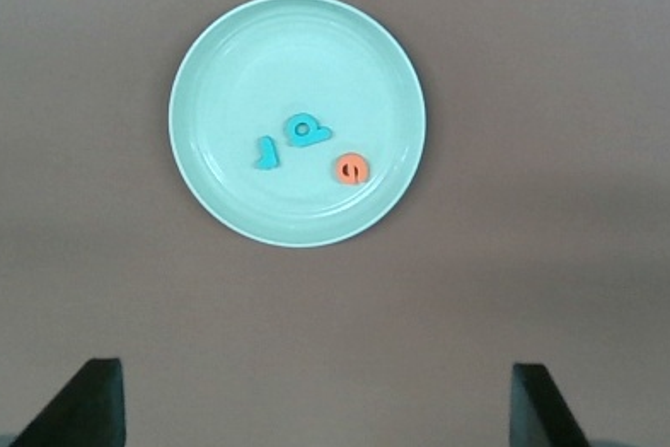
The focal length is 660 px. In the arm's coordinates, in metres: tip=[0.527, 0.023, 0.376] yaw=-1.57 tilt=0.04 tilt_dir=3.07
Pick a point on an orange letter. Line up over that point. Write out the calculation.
Orange letter: at (352, 169)
Where the gripper would land: (350, 138)
Gap right in the picture ≈ 0.001 m
Gap up in the picture ≈ -0.025 m
Picture right, in the arm's axes = (cos(yaw), sin(yaw)) = (cos(-1.57), sin(-1.57)) = (0.001, -1.000)
Picture up, in the arm's axes = (-sin(yaw), cos(yaw)) = (1.000, 0.001)
Move = gap right * picture right + gap up * picture up = 0.001 * (0.001, -1.000) + (-0.025) * (1.000, 0.001) = (-0.025, -0.001) m
New position = tip + move = (0.527, 0.023) + (-0.025, -0.001) = (0.502, 0.022) m
Length of the move = sqrt((-0.025)^2 + (-0.001)^2) = 0.025 m
Lined up to begin with (within 0.02 m)? 0.025 >= 0.02, so no
